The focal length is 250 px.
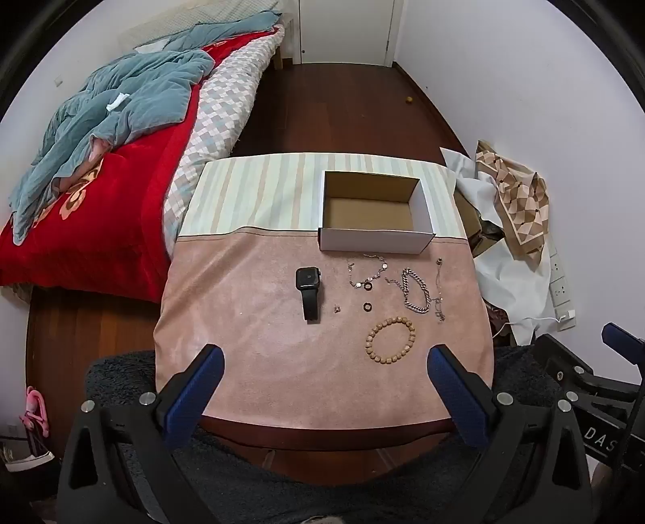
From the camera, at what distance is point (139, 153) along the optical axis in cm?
45.4

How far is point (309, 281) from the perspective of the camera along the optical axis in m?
0.345

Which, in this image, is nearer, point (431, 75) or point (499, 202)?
point (499, 202)

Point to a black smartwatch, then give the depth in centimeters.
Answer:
(308,292), 34.2 centimeters

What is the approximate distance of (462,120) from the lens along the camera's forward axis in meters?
1.034

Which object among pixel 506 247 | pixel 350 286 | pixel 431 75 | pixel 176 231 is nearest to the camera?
pixel 350 286

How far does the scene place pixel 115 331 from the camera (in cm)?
75.9

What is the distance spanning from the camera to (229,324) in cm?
36.4

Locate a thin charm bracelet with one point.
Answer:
(367, 272)

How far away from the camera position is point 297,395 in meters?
0.326

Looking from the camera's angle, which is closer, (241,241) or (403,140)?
(241,241)

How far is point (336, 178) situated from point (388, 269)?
0.602ft

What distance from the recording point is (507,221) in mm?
714

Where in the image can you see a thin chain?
(439,292)

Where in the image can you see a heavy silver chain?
(415, 290)

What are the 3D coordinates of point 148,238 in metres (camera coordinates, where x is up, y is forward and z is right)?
(0.073, 0.409, -0.357)

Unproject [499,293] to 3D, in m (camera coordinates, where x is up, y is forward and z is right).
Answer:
(-0.066, 0.684, 0.595)

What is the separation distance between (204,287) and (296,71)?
2.145 m

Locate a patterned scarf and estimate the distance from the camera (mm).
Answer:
(512, 201), 707 mm

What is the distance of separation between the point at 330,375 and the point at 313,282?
0.139 metres

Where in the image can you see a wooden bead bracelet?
[390,339]

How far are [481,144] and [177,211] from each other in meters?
1.152

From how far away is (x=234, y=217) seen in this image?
0.442 meters
